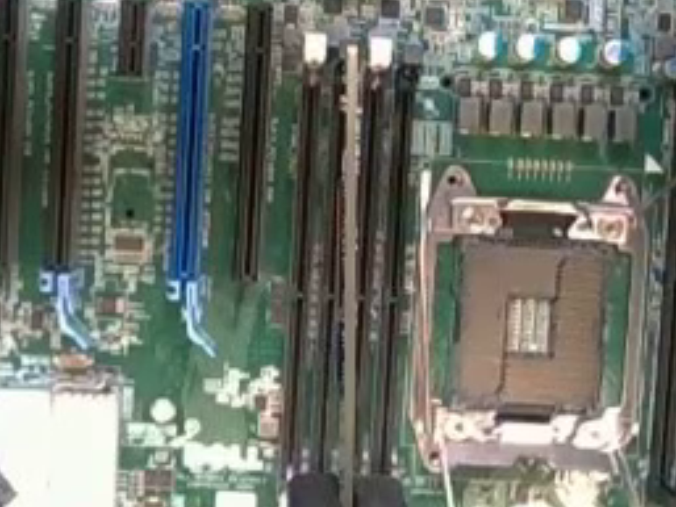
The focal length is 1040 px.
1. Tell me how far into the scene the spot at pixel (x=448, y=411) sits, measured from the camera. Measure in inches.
13.8 in
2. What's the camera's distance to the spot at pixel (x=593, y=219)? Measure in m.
0.350 m
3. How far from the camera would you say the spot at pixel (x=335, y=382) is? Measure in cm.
34.6 cm
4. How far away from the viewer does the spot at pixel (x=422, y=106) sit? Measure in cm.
34.3 cm
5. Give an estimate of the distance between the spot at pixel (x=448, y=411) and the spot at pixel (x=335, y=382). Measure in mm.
39 mm
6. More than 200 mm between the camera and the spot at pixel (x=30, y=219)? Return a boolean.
true
